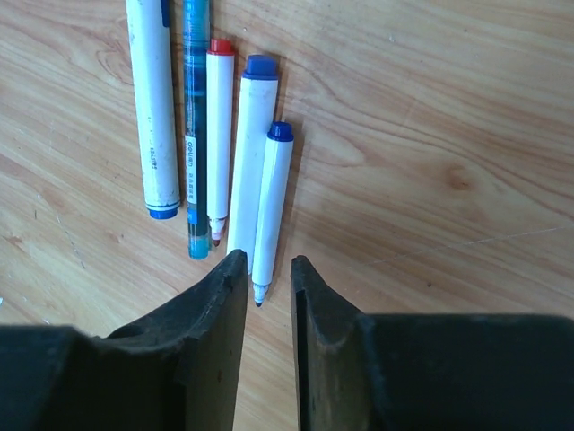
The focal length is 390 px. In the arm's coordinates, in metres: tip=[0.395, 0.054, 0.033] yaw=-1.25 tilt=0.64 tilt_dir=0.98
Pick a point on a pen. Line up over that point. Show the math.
Pen: at (148, 17)
Spot straight below the gripper: (281, 246)
Gap right in the picture: about -0.048 m
Gap up in the picture: about 0.087 m
Picture right, in the arm's axes = (cos(yaw), sin(yaw)) = (cos(-1.25), sin(-1.25)) = (0.315, -0.949)
Picture up, in the arm's axes = (-sin(yaw), cos(yaw)) = (0.949, 0.315)
Move = gap right * picture right + gap up * picture up = -0.048 * (0.315, -0.949) + 0.087 * (0.949, 0.315) = (0.067, 0.073) m
Target = tip + move = (0.395, 0.054) + (0.067, 0.073) = (0.462, 0.127) m
Length of the move = sqrt(0.067^2 + 0.073^2) = 0.099 m
Lined up already (within 0.02 m)? 0.099 >= 0.02, so no
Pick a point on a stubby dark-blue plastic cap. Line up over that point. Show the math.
Stubby dark-blue plastic cap: at (280, 134)
Spot straight below the gripper: (281, 246)
Gap right in the picture: about 0.003 m
Gap up in the picture: about 0.046 m
Picture right, in the arm's axes = (cos(yaw), sin(yaw)) = (cos(-1.25), sin(-1.25)) = (0.315, -0.949)
Picture up, in the arm's axes = (-sin(yaw), cos(yaw)) = (0.949, 0.315)
Move = gap right * picture right + gap up * picture up = 0.003 * (0.315, -0.949) + 0.046 * (0.949, 0.315) = (0.045, 0.012) m
Target = tip + move = (0.395, 0.054) + (0.045, 0.012) = (0.440, 0.066) m
Length of the move = sqrt(0.045^2 + 0.012^2) = 0.047 m
Lined up already (within 0.02 m)? 0.047 >= 0.02, so no
